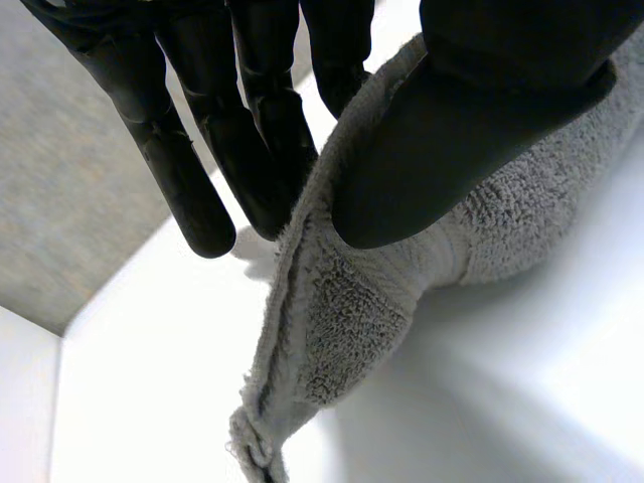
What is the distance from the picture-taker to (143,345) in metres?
0.489

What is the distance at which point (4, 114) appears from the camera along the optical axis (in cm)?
59.1

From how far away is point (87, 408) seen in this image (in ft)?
1.577

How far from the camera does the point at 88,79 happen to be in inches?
24.76

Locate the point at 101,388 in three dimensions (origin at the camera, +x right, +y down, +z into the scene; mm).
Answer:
(-276, 179, 487)

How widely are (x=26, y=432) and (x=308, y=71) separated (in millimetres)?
746

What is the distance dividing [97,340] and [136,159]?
1.033 ft

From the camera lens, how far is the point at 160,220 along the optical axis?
0.744 meters

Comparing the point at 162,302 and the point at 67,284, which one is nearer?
the point at 162,302

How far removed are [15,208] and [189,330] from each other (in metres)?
0.419

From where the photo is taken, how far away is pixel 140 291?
0.597 meters

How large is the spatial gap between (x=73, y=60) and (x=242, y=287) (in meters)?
0.482

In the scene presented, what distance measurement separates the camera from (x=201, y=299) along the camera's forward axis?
0.474m

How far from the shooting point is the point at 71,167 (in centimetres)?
65.2

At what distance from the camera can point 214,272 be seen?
1.627 ft

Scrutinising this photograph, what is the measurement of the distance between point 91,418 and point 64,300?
1.067 feet

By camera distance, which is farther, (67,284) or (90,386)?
(67,284)

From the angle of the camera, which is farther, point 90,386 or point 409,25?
point 409,25

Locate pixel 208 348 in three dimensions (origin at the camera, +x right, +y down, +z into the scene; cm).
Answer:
(-11.9, 10.8, 40.9)

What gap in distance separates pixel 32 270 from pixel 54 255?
1.63 inches

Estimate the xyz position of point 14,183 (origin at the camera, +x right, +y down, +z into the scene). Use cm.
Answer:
(-48.9, -9.7, 62.1)
